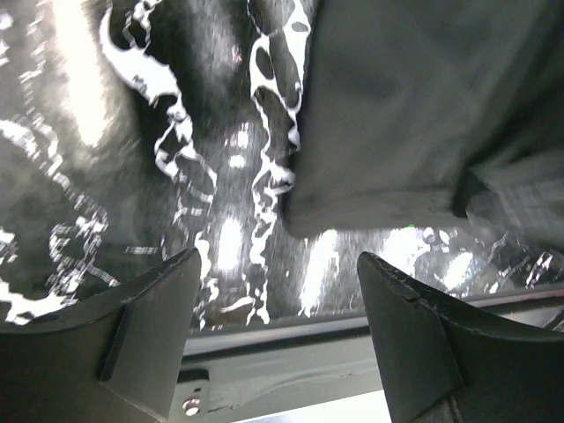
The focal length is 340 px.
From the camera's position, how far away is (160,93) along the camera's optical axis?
0.140m

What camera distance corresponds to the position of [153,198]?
169 millimetres

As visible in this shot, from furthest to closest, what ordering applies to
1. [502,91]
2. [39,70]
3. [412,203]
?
[412,203], [502,91], [39,70]

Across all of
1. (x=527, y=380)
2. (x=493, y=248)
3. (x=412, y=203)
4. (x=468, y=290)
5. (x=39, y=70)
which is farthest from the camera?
(x=468, y=290)

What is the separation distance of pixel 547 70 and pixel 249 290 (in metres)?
0.215

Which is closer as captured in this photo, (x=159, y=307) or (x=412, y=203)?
(x=159, y=307)

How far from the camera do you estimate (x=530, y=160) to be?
0.200 meters

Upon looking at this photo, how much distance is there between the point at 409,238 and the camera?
0.243 meters

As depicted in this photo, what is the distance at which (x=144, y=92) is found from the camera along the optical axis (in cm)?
13.8

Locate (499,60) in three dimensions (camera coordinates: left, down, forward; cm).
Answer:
(-10.9, -7.8, 17.2)

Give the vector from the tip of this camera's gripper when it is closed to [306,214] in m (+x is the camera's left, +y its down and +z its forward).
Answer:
(-0.015, -0.019, 0.053)

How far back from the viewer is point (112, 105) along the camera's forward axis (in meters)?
0.138

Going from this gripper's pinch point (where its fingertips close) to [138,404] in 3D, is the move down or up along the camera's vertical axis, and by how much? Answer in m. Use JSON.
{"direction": "down", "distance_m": 0.031}

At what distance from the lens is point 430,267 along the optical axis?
10.75 inches

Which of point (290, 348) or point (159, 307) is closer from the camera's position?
point (159, 307)

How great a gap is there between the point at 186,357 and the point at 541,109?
0.291 meters

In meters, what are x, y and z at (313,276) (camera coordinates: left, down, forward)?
(-0.021, 0.043, 0.241)

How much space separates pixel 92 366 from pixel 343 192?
15.7 centimetres

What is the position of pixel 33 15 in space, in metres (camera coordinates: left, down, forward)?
(0.084, -0.067, 0.114)

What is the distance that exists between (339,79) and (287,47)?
29 mm

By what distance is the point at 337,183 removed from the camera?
0.637 ft

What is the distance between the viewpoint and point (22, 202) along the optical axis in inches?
6.00

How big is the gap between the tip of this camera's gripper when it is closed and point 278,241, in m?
0.061

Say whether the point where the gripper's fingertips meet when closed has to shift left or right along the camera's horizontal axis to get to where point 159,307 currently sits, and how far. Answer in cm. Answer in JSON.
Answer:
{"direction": "left", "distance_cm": 3.5}

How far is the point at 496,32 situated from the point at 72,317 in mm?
204

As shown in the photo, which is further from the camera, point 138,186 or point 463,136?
point 463,136

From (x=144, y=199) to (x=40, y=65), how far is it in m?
0.068
